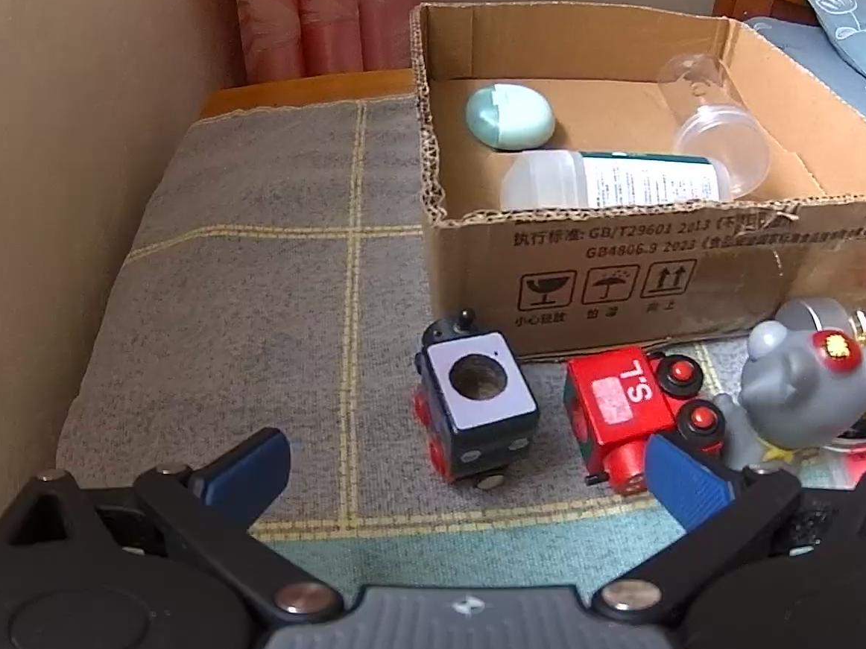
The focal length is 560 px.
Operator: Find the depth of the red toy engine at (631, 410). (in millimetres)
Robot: roughly 184 mm
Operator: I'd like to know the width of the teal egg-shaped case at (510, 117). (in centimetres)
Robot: roughly 5.2 cm
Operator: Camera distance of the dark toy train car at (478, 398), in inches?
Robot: roughly 6.6 in
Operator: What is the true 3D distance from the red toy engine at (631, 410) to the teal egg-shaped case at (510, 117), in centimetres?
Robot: roughly 18.3 cm
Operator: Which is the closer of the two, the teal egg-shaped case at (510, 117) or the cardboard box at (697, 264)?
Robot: the cardboard box
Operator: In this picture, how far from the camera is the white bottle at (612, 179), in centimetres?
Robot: roughly 19.2 cm
